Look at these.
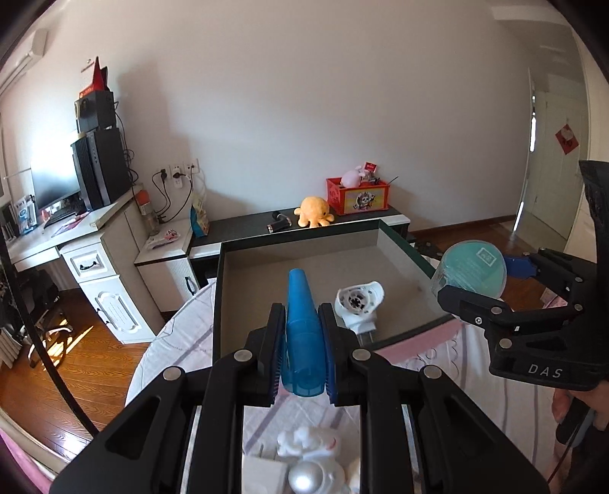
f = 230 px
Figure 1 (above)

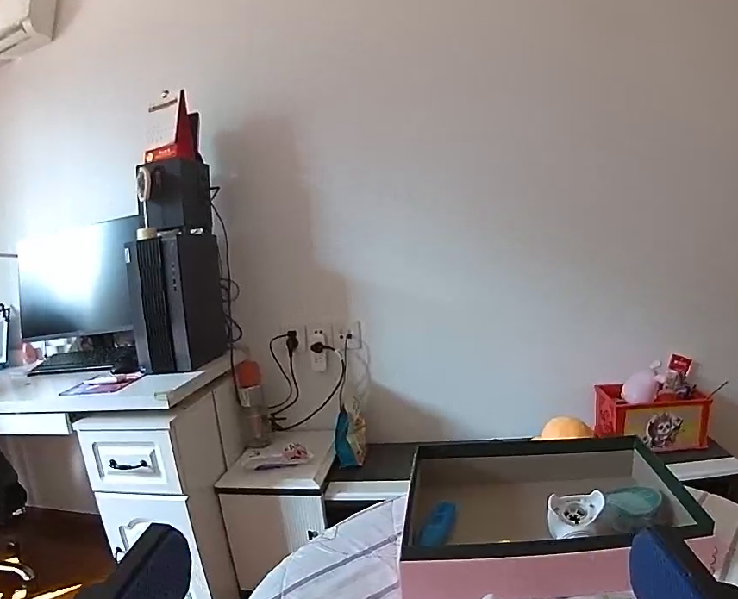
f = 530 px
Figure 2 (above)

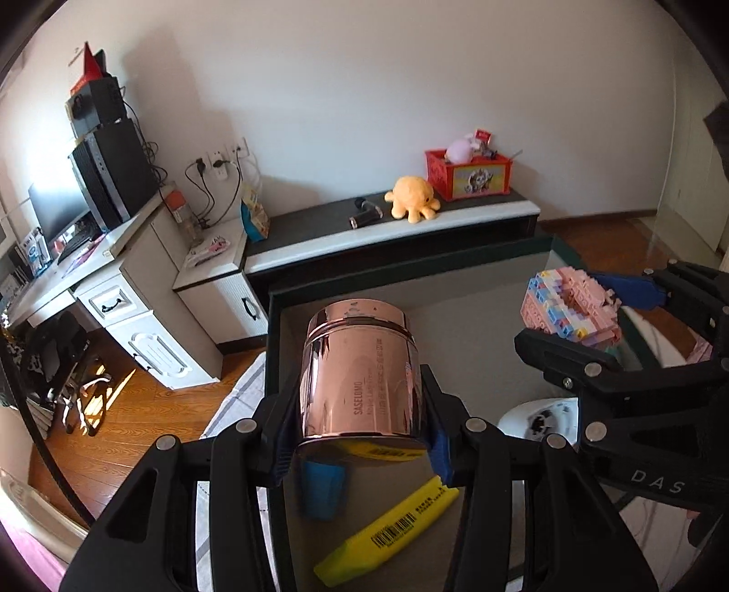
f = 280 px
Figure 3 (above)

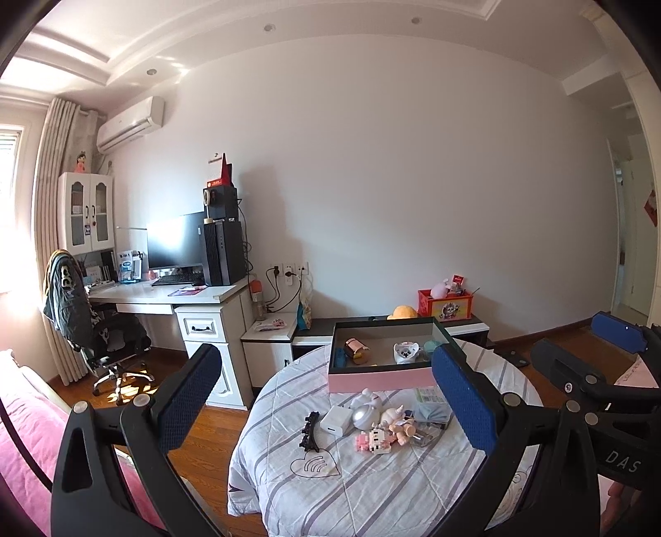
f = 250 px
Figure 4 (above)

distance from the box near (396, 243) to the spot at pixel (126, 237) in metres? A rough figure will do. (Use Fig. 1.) 1.12m.
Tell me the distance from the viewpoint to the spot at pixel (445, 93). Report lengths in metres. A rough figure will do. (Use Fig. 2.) 1.55m.
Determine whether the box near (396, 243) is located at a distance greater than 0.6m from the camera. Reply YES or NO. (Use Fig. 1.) NO.
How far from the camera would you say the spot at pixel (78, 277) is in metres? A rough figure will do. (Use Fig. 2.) 1.56m.
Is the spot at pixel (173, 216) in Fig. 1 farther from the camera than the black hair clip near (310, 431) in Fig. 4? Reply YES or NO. YES.
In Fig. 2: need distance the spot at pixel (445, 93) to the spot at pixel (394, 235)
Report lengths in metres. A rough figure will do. 0.48m.
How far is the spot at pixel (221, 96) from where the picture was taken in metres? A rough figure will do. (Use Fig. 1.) 0.99m.
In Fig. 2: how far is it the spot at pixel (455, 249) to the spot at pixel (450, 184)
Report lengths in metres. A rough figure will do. 0.20m.
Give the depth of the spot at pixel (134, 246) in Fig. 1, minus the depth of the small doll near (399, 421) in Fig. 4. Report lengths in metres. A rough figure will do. 0.64m.
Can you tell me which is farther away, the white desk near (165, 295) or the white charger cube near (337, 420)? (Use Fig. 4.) The white desk.
